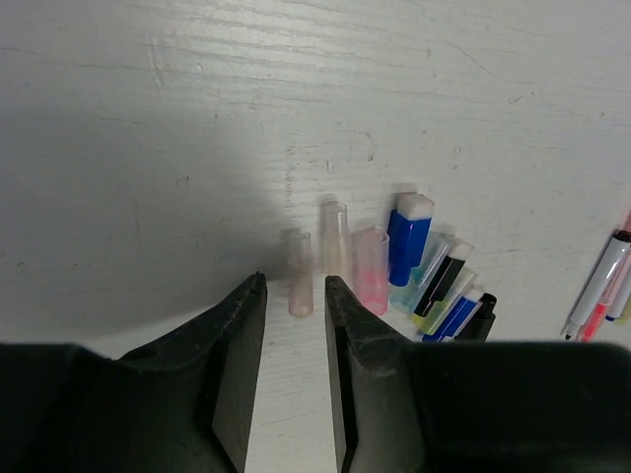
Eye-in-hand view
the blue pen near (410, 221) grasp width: 1.5 cm
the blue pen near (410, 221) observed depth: 15.4 cm
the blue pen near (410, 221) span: 4.1 cm
